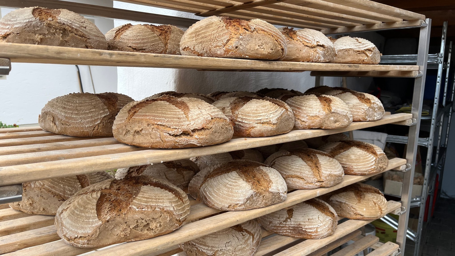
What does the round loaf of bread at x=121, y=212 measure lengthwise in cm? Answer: About 26.5 centimetres, I think.
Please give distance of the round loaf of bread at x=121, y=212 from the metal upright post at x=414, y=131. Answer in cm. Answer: They're about 96.9 centimetres apart.
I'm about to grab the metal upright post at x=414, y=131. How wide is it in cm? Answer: Roughly 2.9 centimetres.
